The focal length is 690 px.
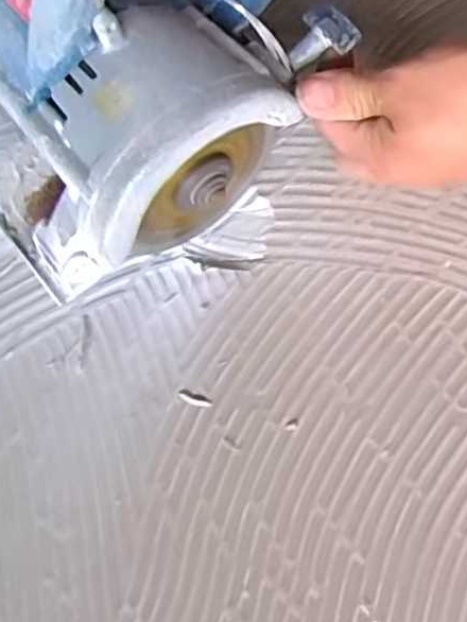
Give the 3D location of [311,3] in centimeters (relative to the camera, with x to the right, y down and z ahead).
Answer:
(5.0, -19.6, 41.4)

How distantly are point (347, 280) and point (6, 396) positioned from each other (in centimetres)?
18.8

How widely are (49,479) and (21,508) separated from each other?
1.8 centimetres

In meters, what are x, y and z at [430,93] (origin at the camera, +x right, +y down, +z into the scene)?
(0.084, -0.093, 0.281)

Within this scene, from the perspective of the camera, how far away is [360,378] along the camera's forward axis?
0.363m

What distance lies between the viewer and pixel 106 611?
1.144 ft

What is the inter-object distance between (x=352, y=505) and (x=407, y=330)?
0.090 meters

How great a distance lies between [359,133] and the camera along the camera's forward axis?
12.62 inches

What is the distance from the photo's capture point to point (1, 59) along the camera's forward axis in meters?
0.313

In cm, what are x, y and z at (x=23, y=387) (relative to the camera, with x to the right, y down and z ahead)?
(-10.8, 3.7, 37.5)

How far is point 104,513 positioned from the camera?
1.178 ft

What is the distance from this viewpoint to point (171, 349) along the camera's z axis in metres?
0.374

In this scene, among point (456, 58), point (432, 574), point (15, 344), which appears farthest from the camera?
point (15, 344)

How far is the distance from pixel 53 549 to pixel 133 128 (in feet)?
0.675

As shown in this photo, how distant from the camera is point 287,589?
345 millimetres

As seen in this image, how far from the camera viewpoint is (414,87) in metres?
0.285

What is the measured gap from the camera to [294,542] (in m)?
0.350

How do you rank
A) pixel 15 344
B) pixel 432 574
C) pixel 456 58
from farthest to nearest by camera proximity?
pixel 15 344, pixel 432 574, pixel 456 58

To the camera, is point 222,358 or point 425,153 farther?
point 222,358

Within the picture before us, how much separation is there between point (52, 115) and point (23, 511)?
192 millimetres

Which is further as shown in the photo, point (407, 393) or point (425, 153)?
point (407, 393)

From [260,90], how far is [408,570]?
0.232 m
